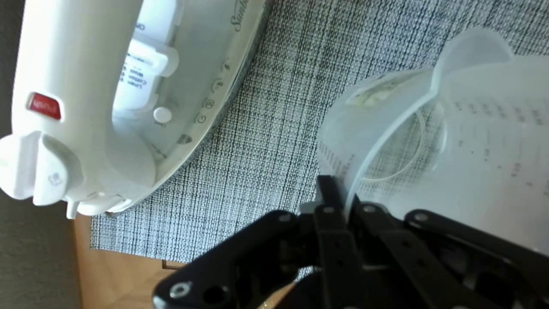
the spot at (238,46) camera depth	189 mm
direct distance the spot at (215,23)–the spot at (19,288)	352 mm
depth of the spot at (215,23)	177 mm
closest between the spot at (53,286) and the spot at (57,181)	The spot at (57,181)
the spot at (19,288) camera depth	330 mm
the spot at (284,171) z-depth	262 mm
